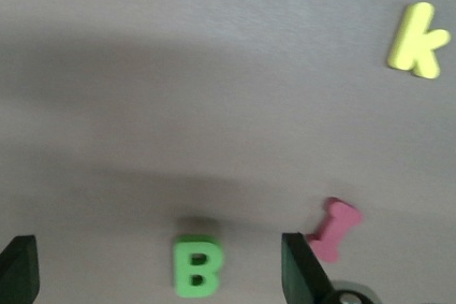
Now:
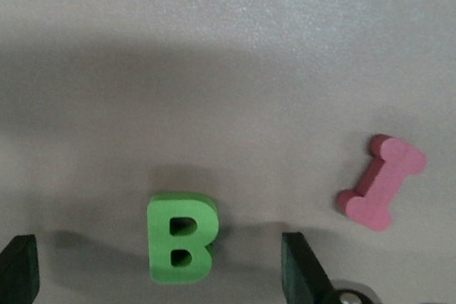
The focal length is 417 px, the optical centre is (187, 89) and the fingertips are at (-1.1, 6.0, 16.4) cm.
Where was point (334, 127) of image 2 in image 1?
[301, 192]
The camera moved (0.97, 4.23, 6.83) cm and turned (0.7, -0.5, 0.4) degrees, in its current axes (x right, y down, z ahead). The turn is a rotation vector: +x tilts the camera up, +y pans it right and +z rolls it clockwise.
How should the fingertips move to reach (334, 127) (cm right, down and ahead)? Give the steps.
Same point in image 1: (301, 192)
Lens distortion: small
Without the rotation = (301, 192) rotated by (-0.7, 0.5, -0.4) degrees = (306, 197)
Shift in y = 197 − 127 = 70 px
Pixels from centre = 197 − 89 = 108 px
Depth = (focal length × move down − pixels from centre × move ahead) / shift = (417 × 4.23 − 108 × 6.83) / 70 = (1763.91 − 737.64) / 70 = 1026.27 / 70 = 14.7 cm
Right of the camera = (x − centre x) × depth / focal length = (334 − 187) × 14.7 / 417 = 5.2 cm
Down from the camera = (y − centre y) × depth / focal length = (127 − 89) × 14.7 / 417 = 1.3 cm
Offset = (right, down, depth) − fingertips = (5.2, 1.3, 14.7) − (-1.1, 6.0, 16.4) = (6.3, -4.7, -1.7) cm
Between the fingers? no
